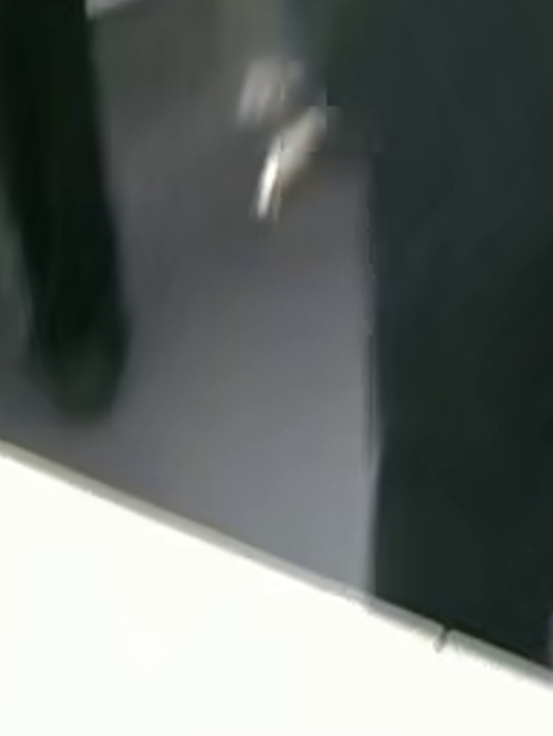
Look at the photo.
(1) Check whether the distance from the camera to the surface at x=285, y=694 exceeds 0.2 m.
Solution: yes
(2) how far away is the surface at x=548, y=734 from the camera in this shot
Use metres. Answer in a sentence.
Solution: The camera sees the surface at x=548, y=734 at a depth of 0.46 m.
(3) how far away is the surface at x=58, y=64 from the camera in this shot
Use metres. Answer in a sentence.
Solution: From where the picture was taken, the surface at x=58, y=64 is about 1.46 m away.
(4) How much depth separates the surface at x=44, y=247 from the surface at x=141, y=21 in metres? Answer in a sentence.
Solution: The surface at x=141, y=21 sits deeper in the scene than the surface at x=44, y=247, by 1.36 m.
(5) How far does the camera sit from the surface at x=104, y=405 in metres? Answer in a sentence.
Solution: The range from the camera to the surface at x=104, y=405 is 1.76 m.
